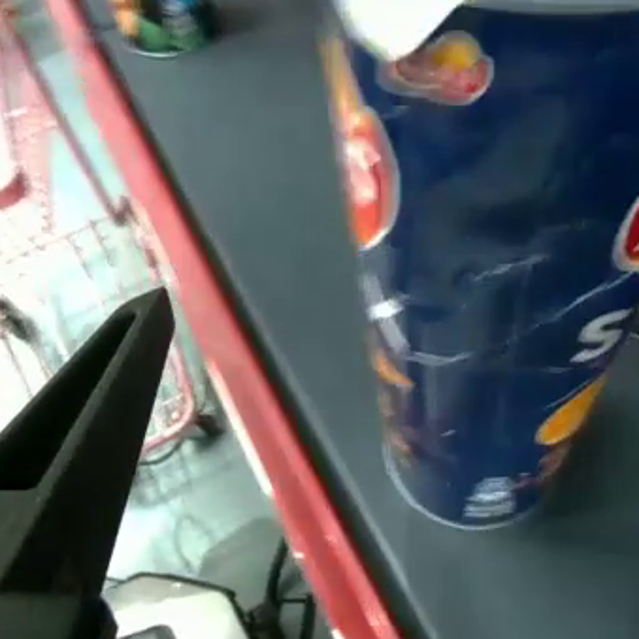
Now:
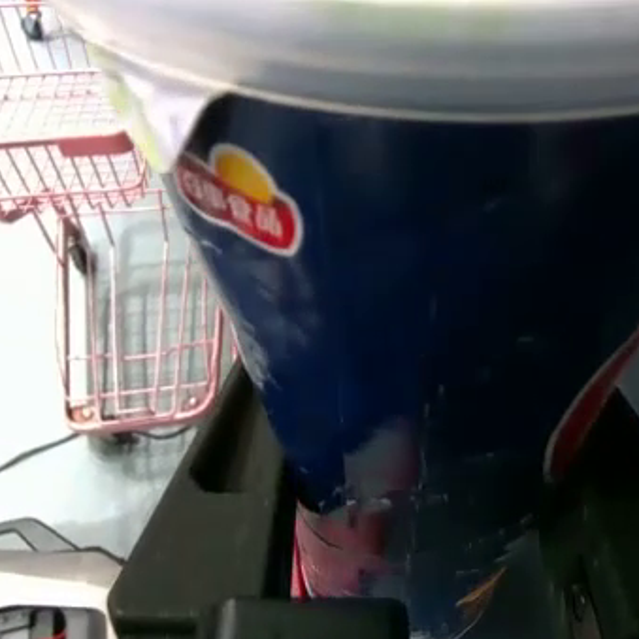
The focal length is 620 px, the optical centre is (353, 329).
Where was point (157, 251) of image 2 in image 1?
[86, 295]
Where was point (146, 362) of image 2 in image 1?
hidden
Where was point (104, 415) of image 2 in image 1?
hidden
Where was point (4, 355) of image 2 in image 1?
out of view
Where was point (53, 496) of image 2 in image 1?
hidden
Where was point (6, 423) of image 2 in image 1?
hidden
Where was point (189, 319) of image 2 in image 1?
hidden
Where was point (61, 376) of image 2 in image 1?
hidden
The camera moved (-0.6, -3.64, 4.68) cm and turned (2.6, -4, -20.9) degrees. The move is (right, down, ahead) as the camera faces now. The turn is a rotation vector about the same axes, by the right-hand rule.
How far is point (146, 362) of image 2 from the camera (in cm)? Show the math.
In image 1: hidden, so can't triangulate
Estimated depth ~ 127.1 cm
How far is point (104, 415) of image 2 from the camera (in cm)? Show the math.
In image 1: hidden, so can't triangulate
Estimated depth ~ 118.4 cm
